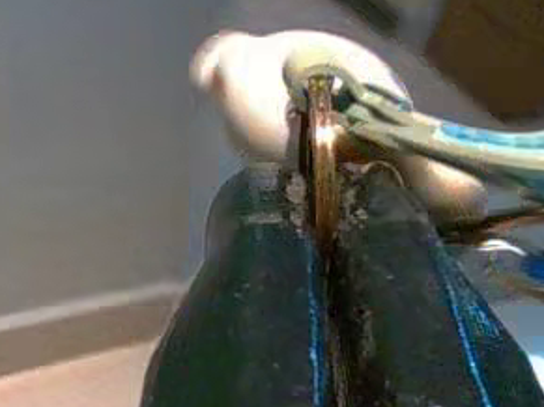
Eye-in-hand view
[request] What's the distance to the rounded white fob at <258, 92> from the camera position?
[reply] About 94 mm.
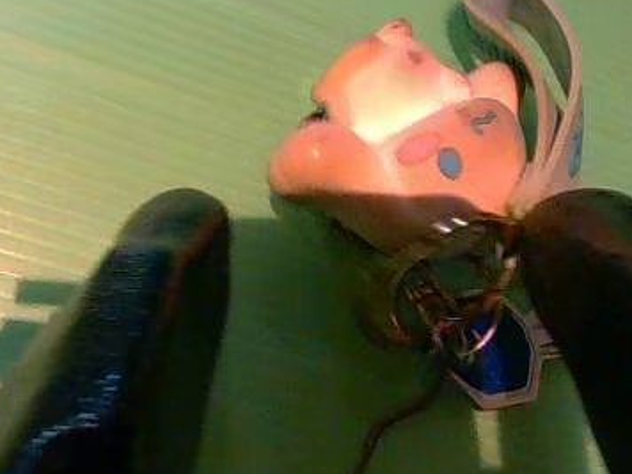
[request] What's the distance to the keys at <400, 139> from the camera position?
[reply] About 111 mm.
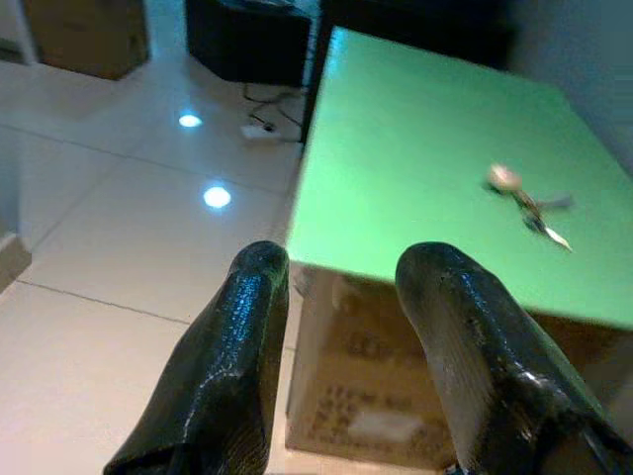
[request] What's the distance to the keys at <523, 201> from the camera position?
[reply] About 432 mm.
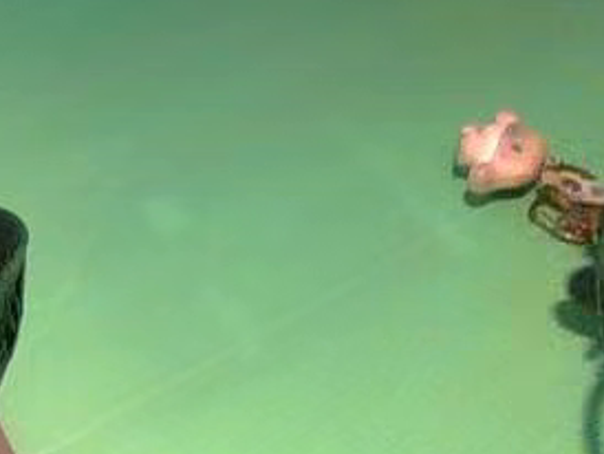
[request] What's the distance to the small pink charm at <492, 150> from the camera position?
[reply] About 387 mm.
